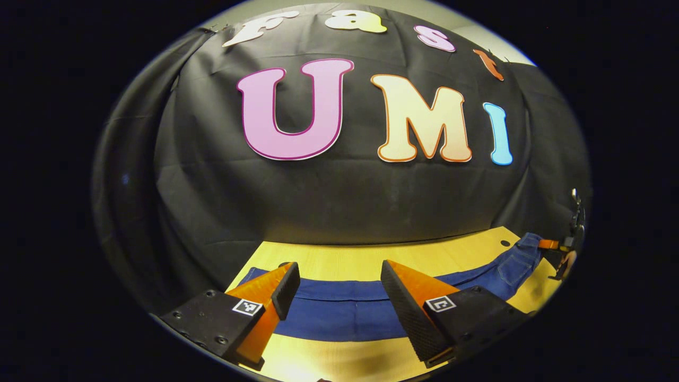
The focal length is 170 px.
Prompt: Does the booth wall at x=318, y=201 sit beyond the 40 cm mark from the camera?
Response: Yes.

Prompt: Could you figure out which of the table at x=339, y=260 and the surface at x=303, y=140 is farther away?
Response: That would be the table at x=339, y=260.

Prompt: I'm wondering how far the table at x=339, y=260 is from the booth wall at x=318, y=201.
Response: My estimate is 22.1 cm.

